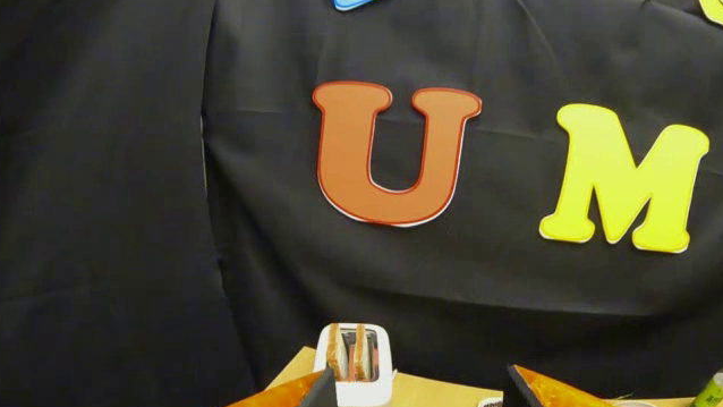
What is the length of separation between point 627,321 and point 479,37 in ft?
2.337

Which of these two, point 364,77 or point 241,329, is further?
point 241,329

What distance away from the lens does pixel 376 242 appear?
28.04 inches

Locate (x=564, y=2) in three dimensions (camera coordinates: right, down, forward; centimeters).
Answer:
(35.1, -43.9, 49.8)

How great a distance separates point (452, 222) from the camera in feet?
2.168

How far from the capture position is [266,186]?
0.763 meters

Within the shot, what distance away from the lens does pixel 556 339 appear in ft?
2.005

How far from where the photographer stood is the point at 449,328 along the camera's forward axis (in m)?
0.678

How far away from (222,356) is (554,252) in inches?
33.58

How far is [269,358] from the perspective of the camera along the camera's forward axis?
887 millimetres

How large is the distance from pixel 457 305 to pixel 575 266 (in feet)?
0.819

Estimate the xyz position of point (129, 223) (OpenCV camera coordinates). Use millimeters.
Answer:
(-480, 39, 628)

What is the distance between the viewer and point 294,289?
80.2 cm

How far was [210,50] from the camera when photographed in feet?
2.358

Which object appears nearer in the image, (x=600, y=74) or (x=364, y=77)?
(x=600, y=74)

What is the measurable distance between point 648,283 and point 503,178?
0.400 m

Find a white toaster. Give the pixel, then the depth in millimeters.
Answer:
(355, 380), 464 millimeters
